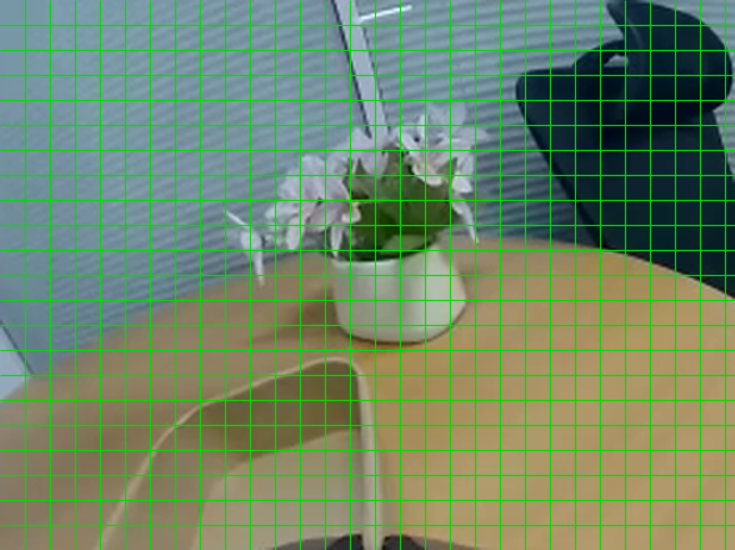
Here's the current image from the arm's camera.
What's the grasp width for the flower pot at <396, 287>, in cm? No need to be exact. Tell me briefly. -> About 7 cm.
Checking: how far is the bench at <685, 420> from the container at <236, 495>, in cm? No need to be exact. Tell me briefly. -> Roughly 24 cm in a straight line.
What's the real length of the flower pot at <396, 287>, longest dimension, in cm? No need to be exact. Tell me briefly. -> Approximately 12 cm.
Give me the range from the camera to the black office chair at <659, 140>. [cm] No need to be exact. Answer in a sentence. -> The camera is 50 cm from the black office chair at <659, 140>.
